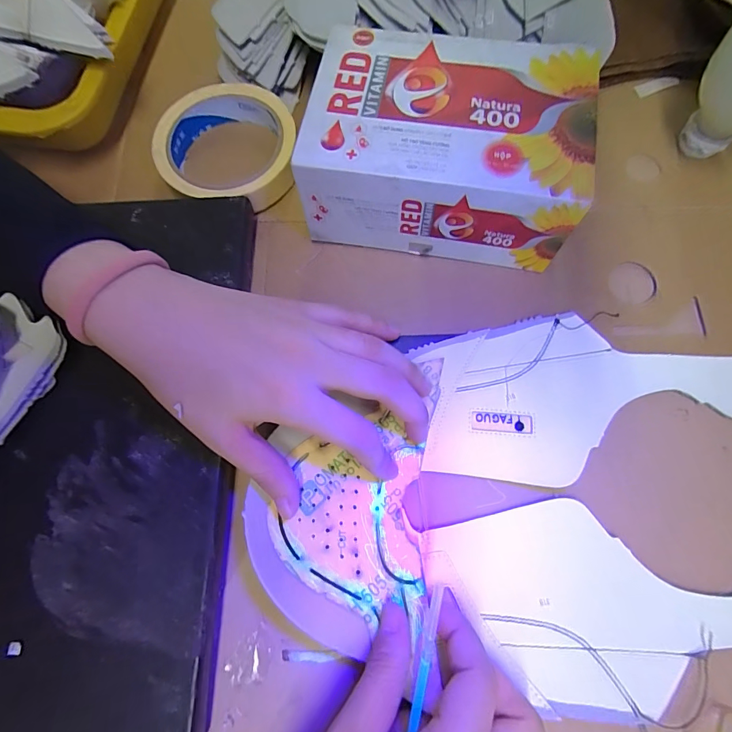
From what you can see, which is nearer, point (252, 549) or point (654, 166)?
point (252, 549)

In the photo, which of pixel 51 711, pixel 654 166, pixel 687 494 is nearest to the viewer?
pixel 51 711

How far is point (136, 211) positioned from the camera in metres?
0.259

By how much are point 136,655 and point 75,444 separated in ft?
0.365

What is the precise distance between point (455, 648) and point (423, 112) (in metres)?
0.270

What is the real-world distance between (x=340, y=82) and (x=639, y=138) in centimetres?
22.5

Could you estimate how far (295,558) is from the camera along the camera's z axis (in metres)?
0.210

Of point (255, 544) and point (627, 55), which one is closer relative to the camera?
point (255, 544)

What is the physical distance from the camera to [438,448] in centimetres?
22.9

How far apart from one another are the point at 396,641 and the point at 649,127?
379 millimetres

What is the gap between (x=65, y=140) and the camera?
28.7 centimetres

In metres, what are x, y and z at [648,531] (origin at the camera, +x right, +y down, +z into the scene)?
(0.155, 0.090, 0.215)

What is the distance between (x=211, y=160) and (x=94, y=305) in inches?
7.42

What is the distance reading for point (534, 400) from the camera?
9.20 inches

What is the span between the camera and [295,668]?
20.3 cm

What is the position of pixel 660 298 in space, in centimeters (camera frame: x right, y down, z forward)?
(19.0, -4.3, 25.3)

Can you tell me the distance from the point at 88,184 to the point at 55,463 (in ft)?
0.698

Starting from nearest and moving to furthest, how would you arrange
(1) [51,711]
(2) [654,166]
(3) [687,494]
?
(1) [51,711]
(3) [687,494]
(2) [654,166]

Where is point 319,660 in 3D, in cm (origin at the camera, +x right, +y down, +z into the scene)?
(-2.4, 15.3, 20.3)

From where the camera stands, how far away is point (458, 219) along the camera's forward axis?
0.740 feet

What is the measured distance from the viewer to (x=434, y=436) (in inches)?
9.07

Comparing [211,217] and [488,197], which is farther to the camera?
[211,217]

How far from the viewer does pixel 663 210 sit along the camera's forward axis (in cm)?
27.4
